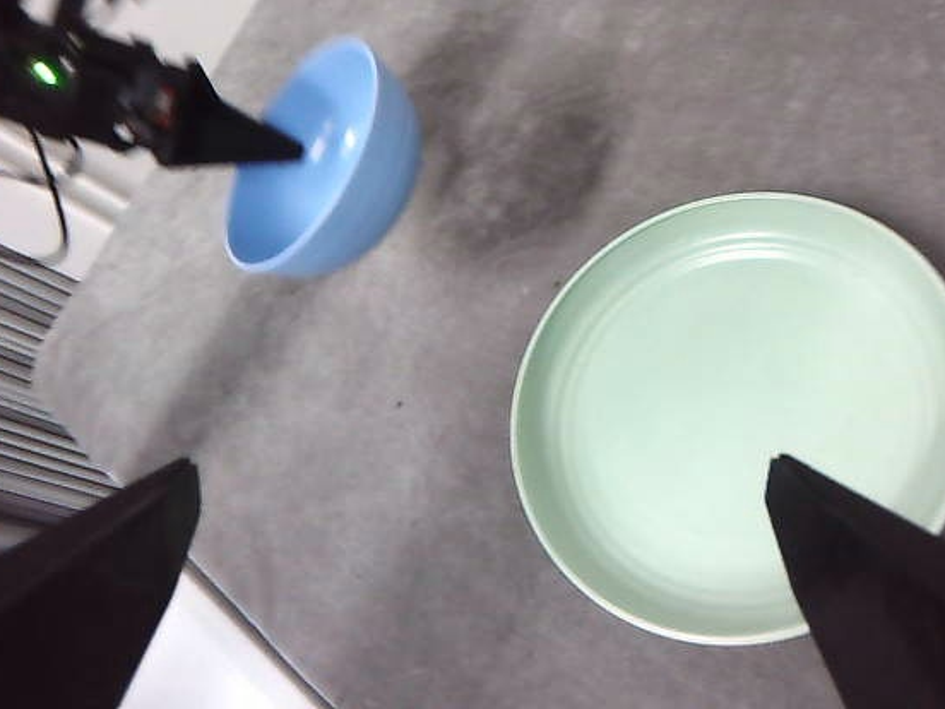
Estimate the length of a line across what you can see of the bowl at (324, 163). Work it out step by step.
True span ≈ 11.5 cm
Opposite edges: (279, 274), (381, 63)
Apparent span = √((381 − 279)² + (274 − 63)²) = 234 px
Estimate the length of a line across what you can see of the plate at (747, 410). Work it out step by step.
True span ≈ 19.6 cm
Opposite edges: (552, 558), (932, 265)
Apparent span = √((932 − 552)² + (558 − 265)²) = 480 px
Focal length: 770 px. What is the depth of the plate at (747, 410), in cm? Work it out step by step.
Depth = focal length × true span ÷ apparent span = 770 × 19.6 ÷ 480 = 31.4 cm
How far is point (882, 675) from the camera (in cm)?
9.3
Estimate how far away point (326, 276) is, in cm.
55.8
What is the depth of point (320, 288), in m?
0.557
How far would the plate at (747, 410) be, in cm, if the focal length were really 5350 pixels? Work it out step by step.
Depth = focal length × true span ÷ apparent span = 5350 × 19.6 ÷ 480 = 218.5 cm
